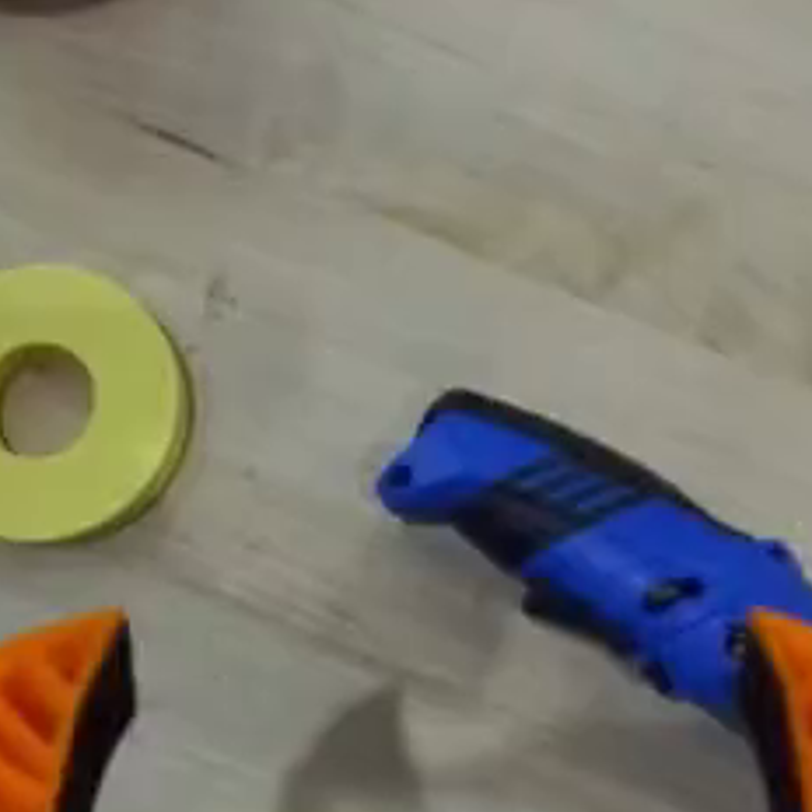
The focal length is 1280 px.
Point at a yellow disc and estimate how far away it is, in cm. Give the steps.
Position in the image: (75, 491)
Opposite edges: (43, 267), (43, 540)
Size in pixels = 540 - 267 = 273 px
Real size ≈ 8.7 cm
Depth = focal length · real size / size in pixels = 1280 · 8.7 / 273 = 40.8 cm
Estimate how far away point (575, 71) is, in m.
0.423
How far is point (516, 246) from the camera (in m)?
0.416
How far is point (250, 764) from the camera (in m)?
0.398
